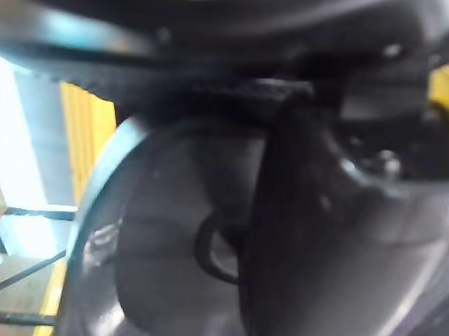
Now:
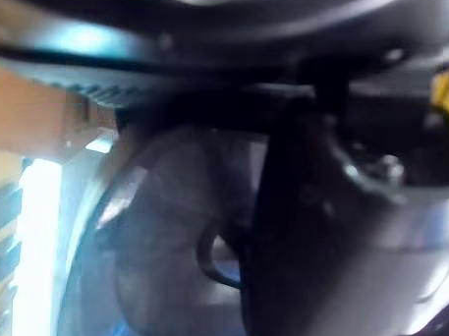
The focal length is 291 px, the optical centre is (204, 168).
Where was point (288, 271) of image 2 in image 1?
on the gripper
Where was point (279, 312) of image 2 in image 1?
on the gripper
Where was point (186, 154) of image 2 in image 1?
moved
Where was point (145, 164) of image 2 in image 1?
moved
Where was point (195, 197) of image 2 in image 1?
moved
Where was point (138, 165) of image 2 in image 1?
moved
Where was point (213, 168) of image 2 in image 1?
moved
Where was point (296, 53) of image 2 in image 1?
on the gripper
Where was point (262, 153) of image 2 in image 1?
moved
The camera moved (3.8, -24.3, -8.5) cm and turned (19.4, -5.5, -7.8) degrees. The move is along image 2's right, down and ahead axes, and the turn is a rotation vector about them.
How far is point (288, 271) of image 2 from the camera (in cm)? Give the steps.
Match in image 1: it moves with the camera, so can't triangulate
Depth by eye ≈ 6.1 cm
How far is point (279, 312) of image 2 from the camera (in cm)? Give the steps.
Match in image 1: it moves with the camera, so can't triangulate
Depth by eye ≈ 6.6 cm
